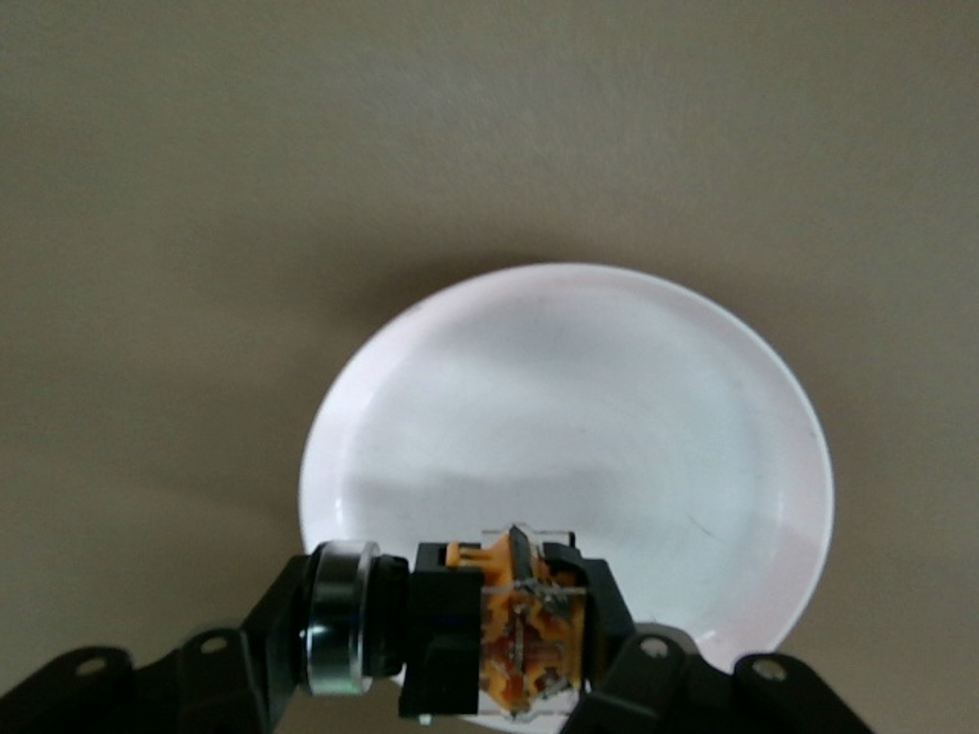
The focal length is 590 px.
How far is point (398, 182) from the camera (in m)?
0.20
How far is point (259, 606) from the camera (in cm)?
12.9
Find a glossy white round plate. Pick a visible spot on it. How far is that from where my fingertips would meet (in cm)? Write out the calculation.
Where the fingertips would meet: pixel (454, 584), depth ≈ 16.4 cm
Glossy white round plate: pixel (592, 401), depth ≈ 21.3 cm
Ahead = object depth - fingertip depth = 21.3 - 16.4 = 4.9 cm
Right of the fingertips ≈ 4.7 cm
Down from the fingertips ≈ -4.8 cm
Total distance = √(ahead² + right² + down²) = √(4.9² + 4.7² + (-4.8)²) = 8.3 cm
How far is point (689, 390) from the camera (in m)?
0.21
